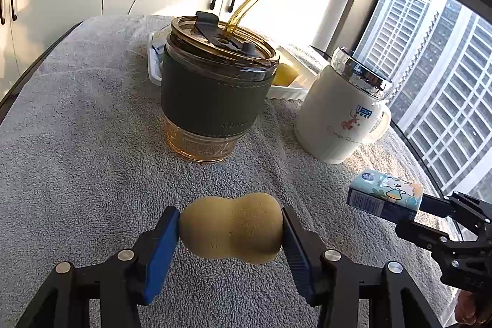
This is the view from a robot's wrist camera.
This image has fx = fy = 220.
### I'd like the real length of the tan gourd-shaped sponge, please.
A. 5.2 cm B. 14.7 cm C. 8.7 cm
A

